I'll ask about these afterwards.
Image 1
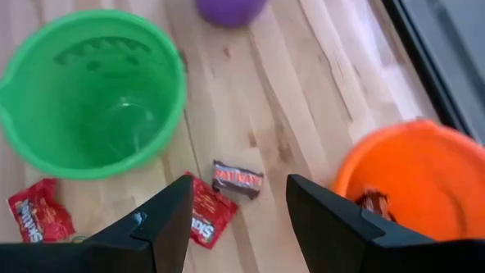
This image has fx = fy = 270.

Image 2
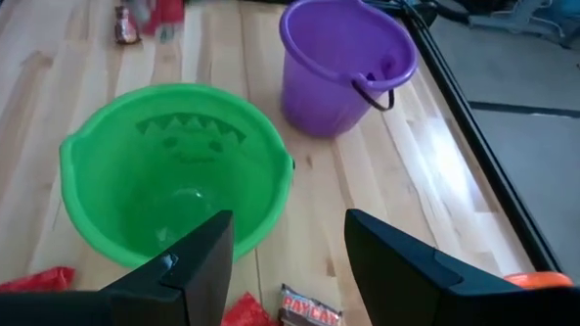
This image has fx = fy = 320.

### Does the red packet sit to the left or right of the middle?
left

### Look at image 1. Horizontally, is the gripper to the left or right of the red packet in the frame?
right

